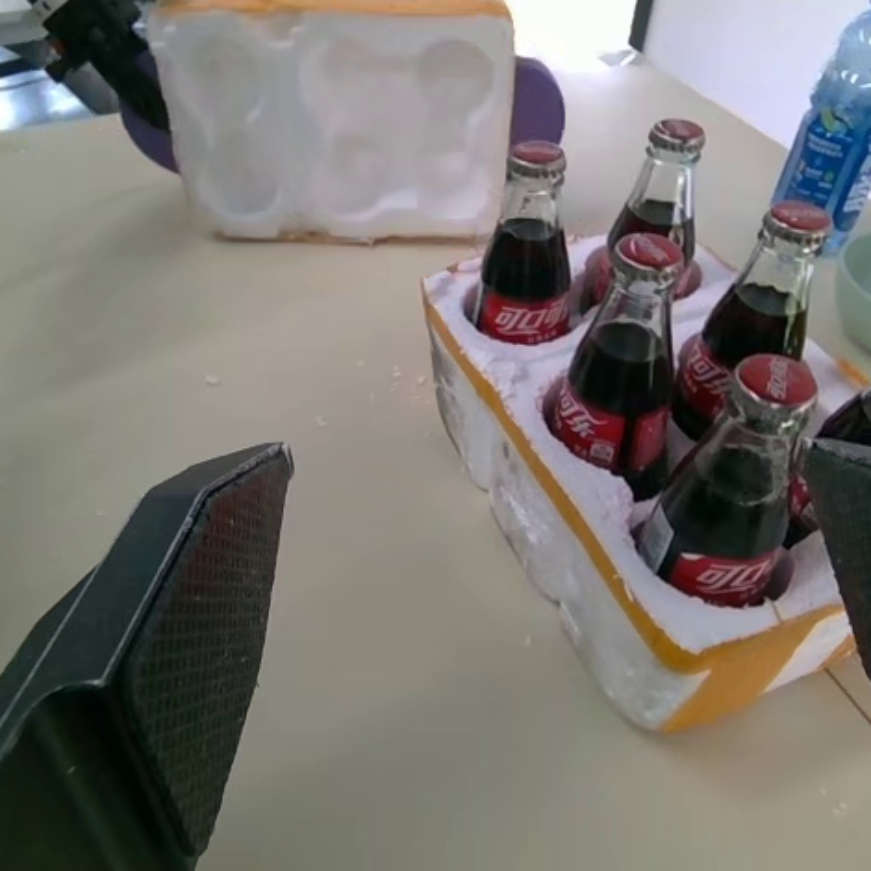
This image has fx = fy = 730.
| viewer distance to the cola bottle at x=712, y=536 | 0.27 meters. |
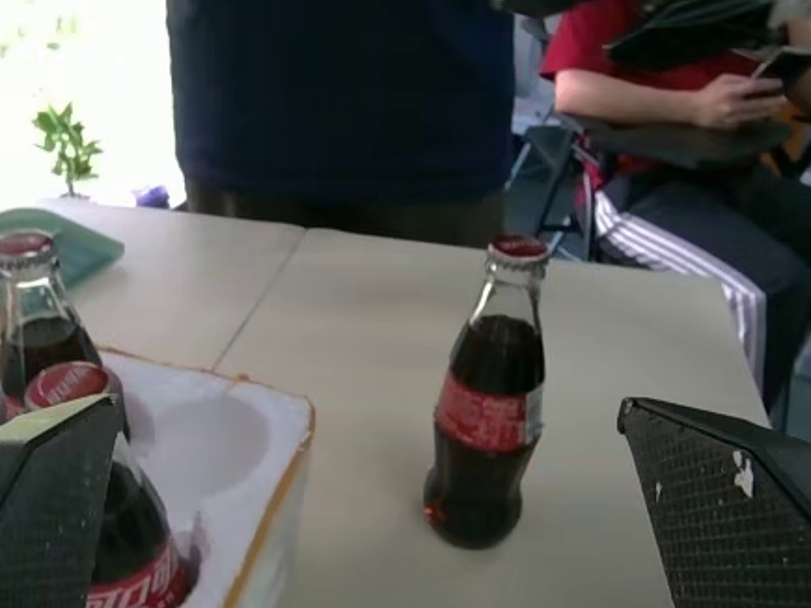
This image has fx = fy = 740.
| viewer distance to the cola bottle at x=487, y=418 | 0.36 meters. |
